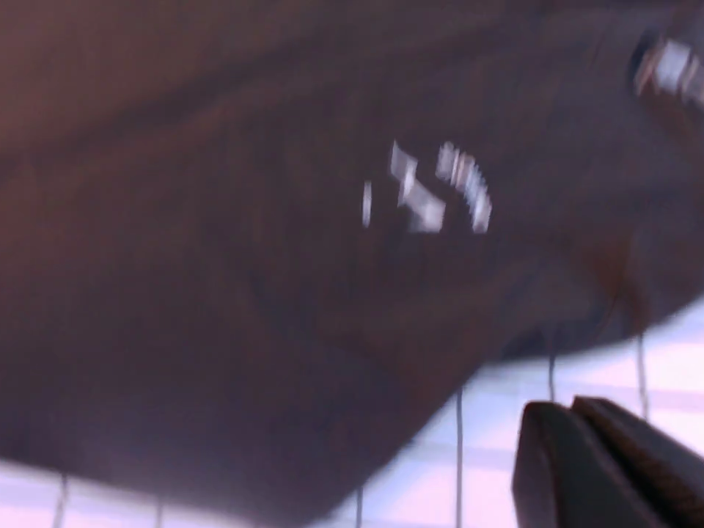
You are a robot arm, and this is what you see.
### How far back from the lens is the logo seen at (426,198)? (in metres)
0.404 metres

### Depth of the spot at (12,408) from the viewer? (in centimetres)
33.6 centimetres

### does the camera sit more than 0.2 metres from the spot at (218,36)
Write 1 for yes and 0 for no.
1

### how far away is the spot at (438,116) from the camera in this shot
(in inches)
17.0 inches

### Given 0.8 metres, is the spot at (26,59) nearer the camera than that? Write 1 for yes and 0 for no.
1

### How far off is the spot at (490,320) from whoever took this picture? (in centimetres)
36.9 centimetres

